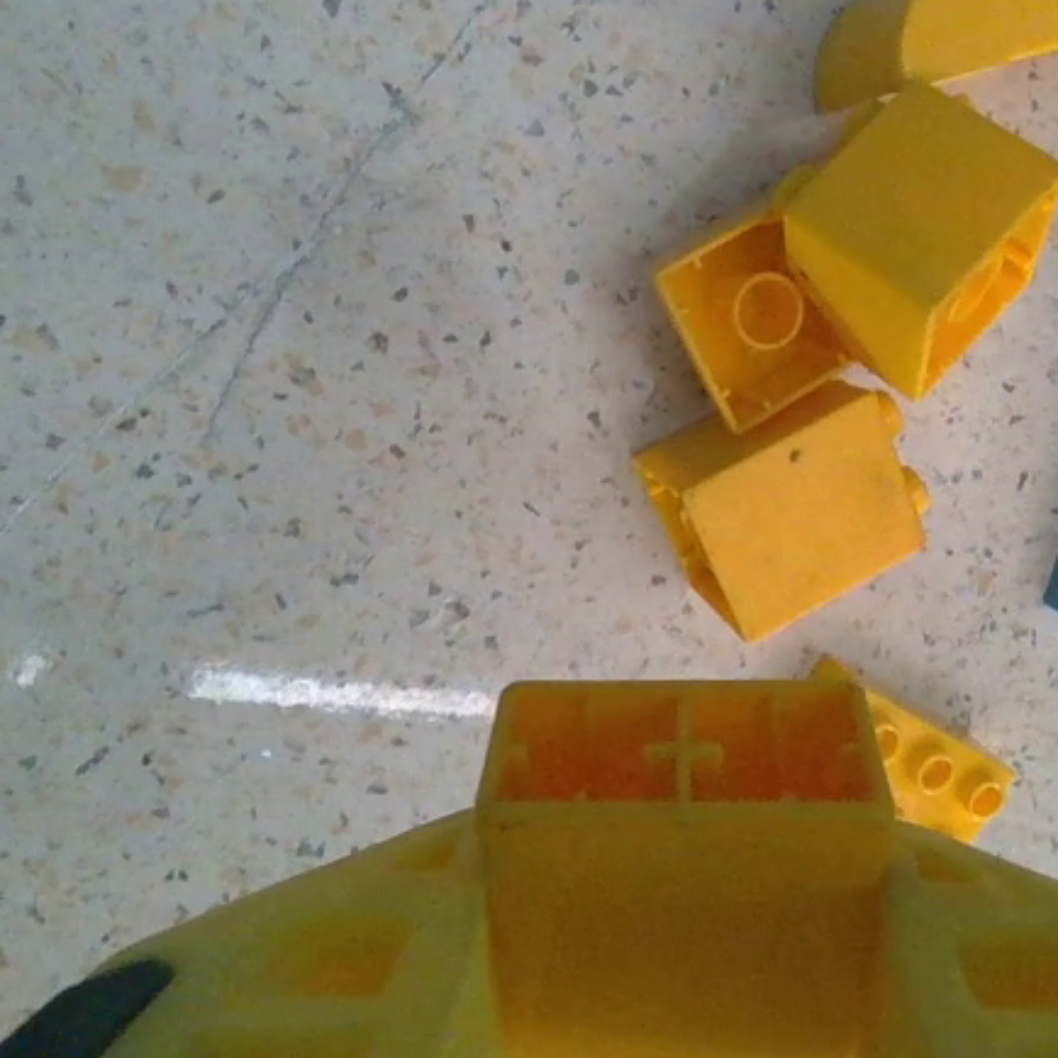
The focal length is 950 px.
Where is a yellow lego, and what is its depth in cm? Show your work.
Location: (786, 513)
Opposite edges: (760, 425), (842, 593)
Span in pixels = √((842 − 760)² + (593 − 425)²) = 187 px
Real span ≈ 3.3 cm
Distance from the camera = focal length × real span ÷ span in pixels = 950 × 3.3 ÷ 187 = 16.8 cm
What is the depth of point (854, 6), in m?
0.166
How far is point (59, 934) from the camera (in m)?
0.177
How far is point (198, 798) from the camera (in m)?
0.178
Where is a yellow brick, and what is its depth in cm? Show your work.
Location: (917, 232)
Opposite edges: (831, 323), (1006, 133)
Span in pixels = √((1006 − 831)² + (323 − 133)²) = 258 px
Real span ≈ 3.8 cm
Distance from the camera = focal length × real span ÷ span in pixels = 950 × 3.8 ÷ 258 = 14.0 cm
